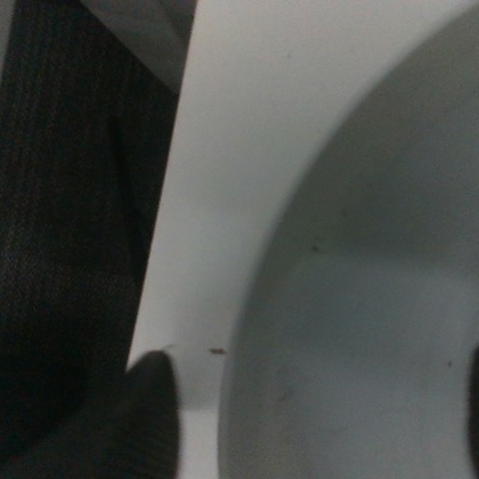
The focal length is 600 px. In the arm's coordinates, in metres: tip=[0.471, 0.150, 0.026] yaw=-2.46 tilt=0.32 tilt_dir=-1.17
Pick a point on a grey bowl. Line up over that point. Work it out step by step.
Grey bowl: pixel (475, 241)
Where the gripper would land: (315, 356)
Offset right in the picture ≈ 0.039 m
Offset up in the picture ≈ 0.026 m
Picture right, in the arm's axes = (cos(yaw), sin(yaw)) = (cos(-2.46), sin(-2.46)) = (-0.777, -0.630)
Picture up, in the arm's axes = (-sin(yaw), cos(yaw)) = (0.630, -0.777)
Move = offset right × picture right + offset up × picture up = 0.039 × (-0.777, -0.630) + 0.026 × (0.630, -0.777) = (-0.014, -0.045) m
Target = tip + move = (0.471, 0.150) + (-0.014, -0.045) = (0.457, 0.105) m
Length of the move = √((-0.014)² + (-0.045)²) = 0.047 m
Lined up to begin with (within 0.02 m)? 0.047 ≥ 0.02, so no
